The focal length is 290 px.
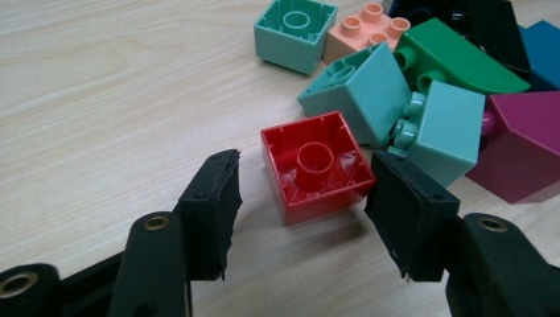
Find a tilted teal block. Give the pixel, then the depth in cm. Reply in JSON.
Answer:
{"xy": [359, 90], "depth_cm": 10.9}

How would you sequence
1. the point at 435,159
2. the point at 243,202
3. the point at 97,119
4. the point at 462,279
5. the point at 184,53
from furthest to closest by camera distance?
the point at 184,53 → the point at 97,119 → the point at 243,202 → the point at 435,159 → the point at 462,279

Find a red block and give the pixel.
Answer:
(316, 164)

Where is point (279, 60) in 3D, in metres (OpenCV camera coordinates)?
(0.000, -0.050, 0.146)

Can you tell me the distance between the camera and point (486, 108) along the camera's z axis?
4.11 inches

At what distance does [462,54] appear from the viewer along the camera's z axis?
11.3 centimetres

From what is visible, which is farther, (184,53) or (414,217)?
(184,53)

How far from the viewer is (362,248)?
0.11 metres

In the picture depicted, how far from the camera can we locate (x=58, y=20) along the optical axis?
175mm

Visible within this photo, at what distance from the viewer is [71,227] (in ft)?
0.36

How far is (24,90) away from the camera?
0.15 metres

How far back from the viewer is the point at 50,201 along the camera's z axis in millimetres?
117

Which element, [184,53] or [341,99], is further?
[184,53]

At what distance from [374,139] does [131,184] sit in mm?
102

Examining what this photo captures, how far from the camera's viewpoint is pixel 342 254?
10.5 cm

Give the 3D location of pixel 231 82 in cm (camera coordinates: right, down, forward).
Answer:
(-2.5, -3.9, 14.8)

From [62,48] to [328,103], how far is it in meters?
0.16

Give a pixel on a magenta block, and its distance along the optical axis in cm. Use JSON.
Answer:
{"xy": [522, 152], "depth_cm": 9.7}

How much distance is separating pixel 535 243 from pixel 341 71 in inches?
3.98

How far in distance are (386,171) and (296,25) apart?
10.0 centimetres
